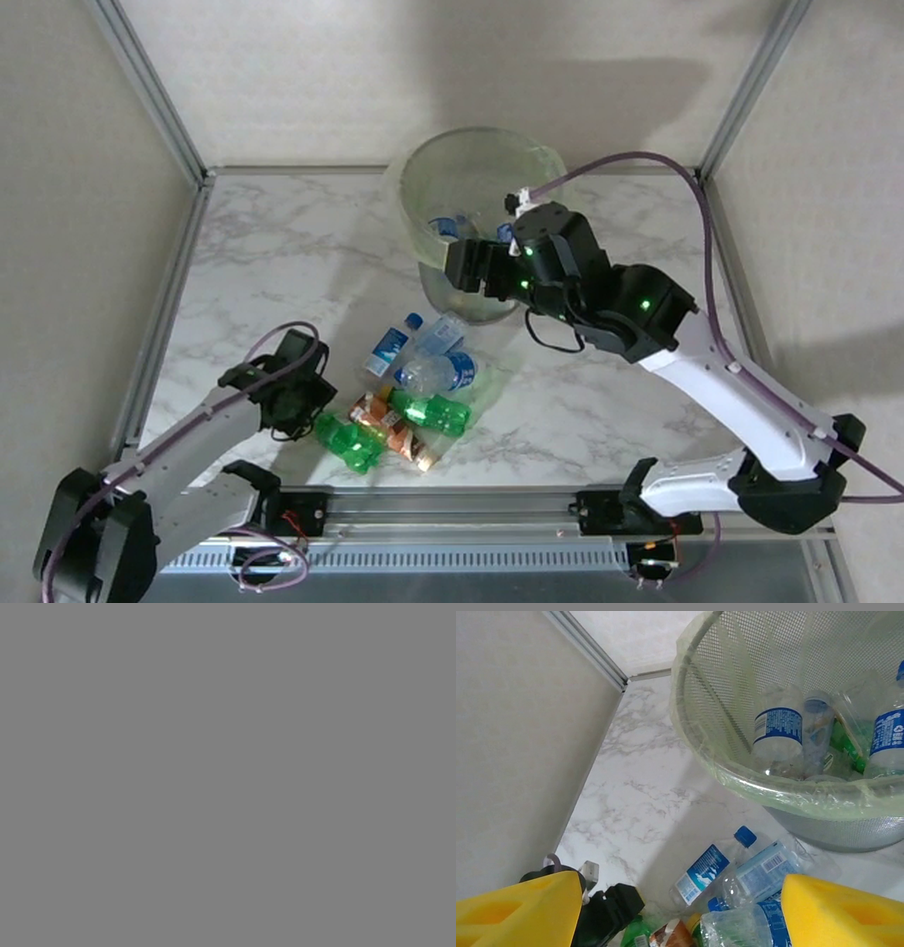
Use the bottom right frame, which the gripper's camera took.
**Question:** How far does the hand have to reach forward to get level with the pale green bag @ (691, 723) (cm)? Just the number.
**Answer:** 16.4

